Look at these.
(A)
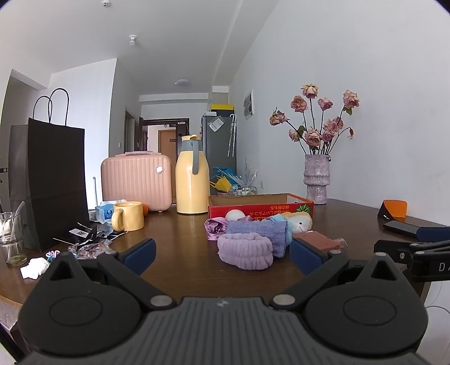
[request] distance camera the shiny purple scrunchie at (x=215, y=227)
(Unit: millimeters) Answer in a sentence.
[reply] The depth is 518 millimetres.
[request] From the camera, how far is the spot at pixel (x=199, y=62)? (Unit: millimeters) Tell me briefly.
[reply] Close to 3106 millimetres.
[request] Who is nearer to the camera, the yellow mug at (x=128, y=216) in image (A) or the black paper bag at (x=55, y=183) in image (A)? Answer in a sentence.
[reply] It looks like the black paper bag is nearer.
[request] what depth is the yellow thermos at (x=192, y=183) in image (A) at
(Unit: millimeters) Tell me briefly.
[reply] 802 millimetres from the camera.
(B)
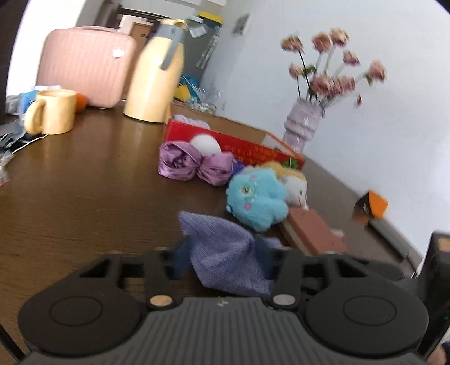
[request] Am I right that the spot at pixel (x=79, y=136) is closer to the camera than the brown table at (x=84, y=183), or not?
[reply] No.
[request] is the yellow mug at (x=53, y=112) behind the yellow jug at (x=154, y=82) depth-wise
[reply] No.
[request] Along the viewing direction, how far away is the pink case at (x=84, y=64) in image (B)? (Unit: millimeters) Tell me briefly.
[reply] Roughly 415 millimetres.
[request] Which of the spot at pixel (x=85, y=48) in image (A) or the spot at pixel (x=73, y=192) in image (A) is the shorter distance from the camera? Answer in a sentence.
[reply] I'd say the spot at pixel (x=73, y=192) in image (A).
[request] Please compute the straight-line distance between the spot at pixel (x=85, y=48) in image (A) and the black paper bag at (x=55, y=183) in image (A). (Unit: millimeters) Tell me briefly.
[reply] ~2995 millimetres
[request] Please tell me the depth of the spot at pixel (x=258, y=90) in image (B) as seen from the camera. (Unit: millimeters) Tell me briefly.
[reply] Approximately 1532 millimetres.
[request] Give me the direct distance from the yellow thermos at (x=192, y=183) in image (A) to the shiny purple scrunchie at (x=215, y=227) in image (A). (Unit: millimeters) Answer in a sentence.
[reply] My estimate is 324 millimetres.
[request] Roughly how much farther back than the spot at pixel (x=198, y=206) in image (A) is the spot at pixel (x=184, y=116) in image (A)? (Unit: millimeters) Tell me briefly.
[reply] About 4130 millimetres further away.
